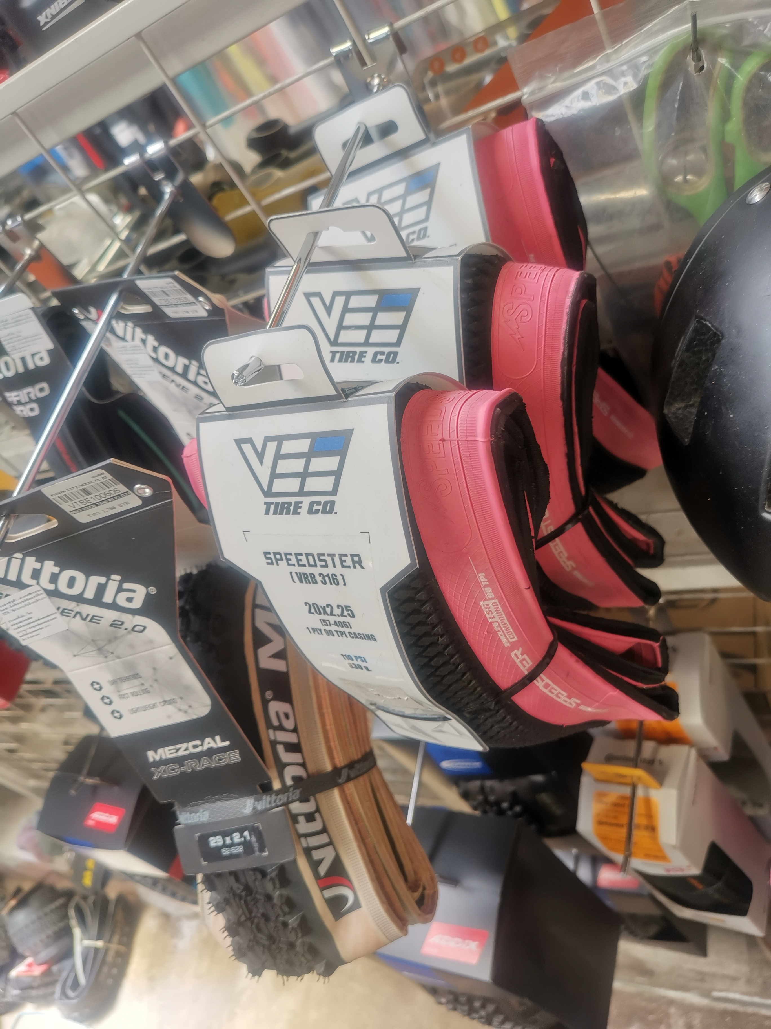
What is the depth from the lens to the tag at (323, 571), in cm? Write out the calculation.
Edge pixels: (318, 402), (405, 736)
Physical span across the view ≈ 13.9 cm
Apparent span = √((405 - 318)² + (736 - 402)²) = 345 px
Focal length ≈ 800 px
Distance from the camera = focal length × physical span / apparent span = 800 × 13.9 / 345 = 32.2 cm
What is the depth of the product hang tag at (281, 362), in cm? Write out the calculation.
Edge pixels: (206, 372), (324, 361)
Physical span across the view ≈ 4.2 cm
Apparent span = √((324 - 206)² + (372 - 361)²) = 119 px
Distance from the camera = focal length × physical span / apparent span = 800 × 4.2 / 119 = 28.2 cm
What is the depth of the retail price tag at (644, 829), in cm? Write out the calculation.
Edge pixels: (594, 792), (670, 862)
Physical span across the view ≈ 9.7 cm
Apparent span = √((670 - 594)² + (862 - 792)²) = 103 px
Distance from the camera = focal length × physical span / apparent span = 800 × 9.7 / 103 = 75.3 cm
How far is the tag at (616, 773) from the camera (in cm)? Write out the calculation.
Edge pixels: (584, 770), (656, 779)
Physical span across the view ≈ 6.7 cm
Apparent span = √((656 - 584)² + (779 - 770)²) = 73 px
Distance from the camera = focal length × physical span / apparent span = 800 × 6.7 / 73 = 73.4 cm
